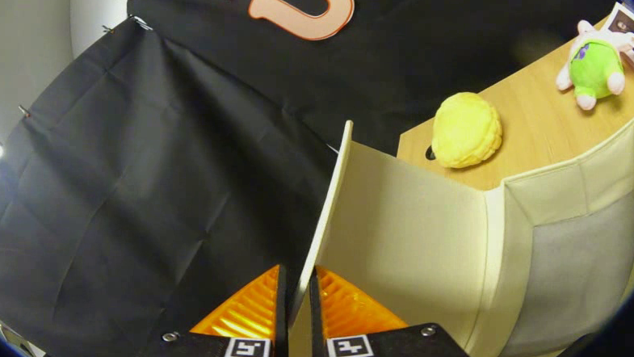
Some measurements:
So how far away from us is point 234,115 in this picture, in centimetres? Roughly 94.4 centimetres.
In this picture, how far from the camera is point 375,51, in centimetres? Roughly 69.4 centimetres.
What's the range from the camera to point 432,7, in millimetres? Roughly 492 millimetres.
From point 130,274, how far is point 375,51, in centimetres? Roughly 113.7 centimetres.
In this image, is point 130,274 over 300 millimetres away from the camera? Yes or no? Yes.
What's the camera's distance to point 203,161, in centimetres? Roughly 85.4 centimetres.
